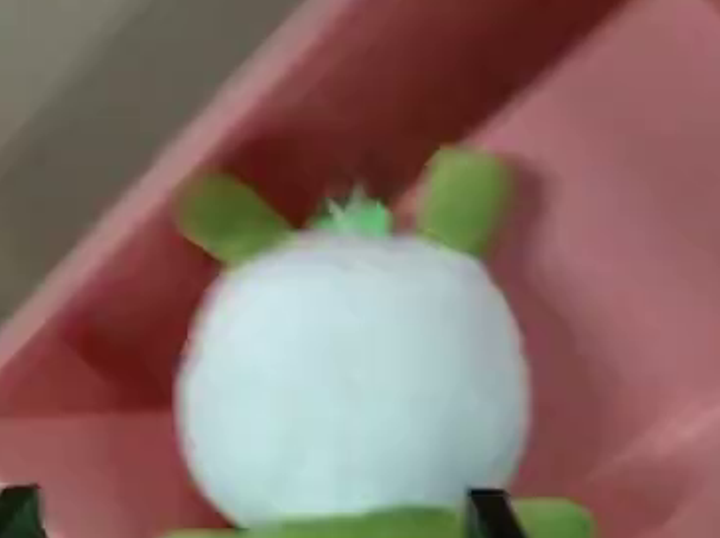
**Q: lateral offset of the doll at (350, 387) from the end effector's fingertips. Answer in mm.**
Right 24 millimetres.

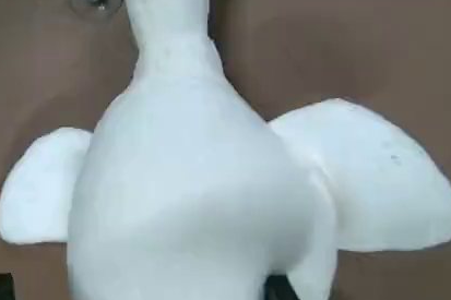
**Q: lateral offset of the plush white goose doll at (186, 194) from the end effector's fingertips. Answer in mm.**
Right 15 millimetres.

